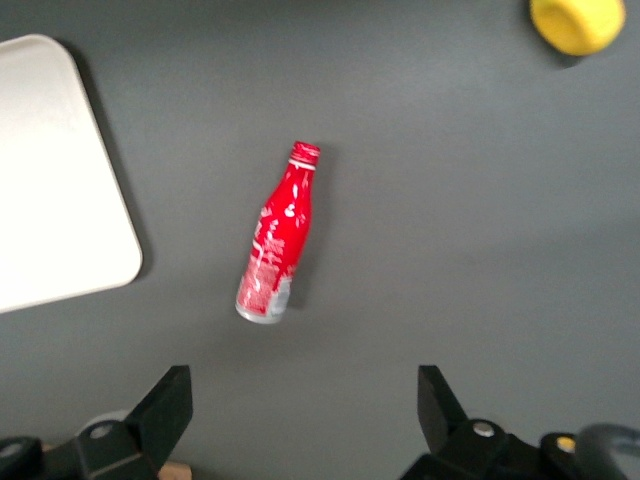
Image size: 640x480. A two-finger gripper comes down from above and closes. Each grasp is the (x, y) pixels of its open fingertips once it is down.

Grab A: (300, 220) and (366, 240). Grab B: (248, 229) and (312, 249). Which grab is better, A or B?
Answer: B

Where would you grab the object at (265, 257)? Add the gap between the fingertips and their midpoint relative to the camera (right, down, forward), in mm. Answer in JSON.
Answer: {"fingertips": [[250, 220], [316, 240]], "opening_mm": 73, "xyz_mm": [-44, -10, 408]}

